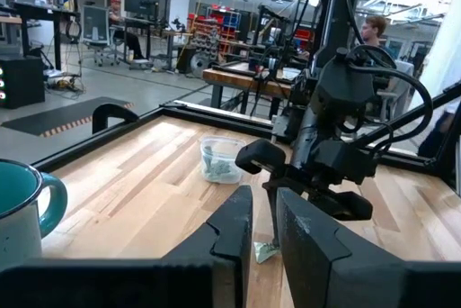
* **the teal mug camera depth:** 21.0 cm.
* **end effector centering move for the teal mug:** Left by 18.7 cm, down by 6.8 cm.
